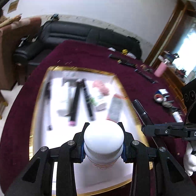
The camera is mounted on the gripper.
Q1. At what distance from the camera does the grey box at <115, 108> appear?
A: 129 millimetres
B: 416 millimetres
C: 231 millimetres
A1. C

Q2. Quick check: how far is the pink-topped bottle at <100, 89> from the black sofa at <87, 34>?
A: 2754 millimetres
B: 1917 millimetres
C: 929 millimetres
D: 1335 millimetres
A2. D

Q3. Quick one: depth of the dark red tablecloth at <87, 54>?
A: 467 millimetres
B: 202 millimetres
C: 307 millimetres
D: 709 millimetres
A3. A

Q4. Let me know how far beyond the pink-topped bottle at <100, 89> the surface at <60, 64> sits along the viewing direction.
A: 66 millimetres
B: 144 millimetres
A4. A

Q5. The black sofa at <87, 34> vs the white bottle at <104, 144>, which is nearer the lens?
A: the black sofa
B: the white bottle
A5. B

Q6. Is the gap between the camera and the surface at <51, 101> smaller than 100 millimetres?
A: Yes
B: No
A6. B

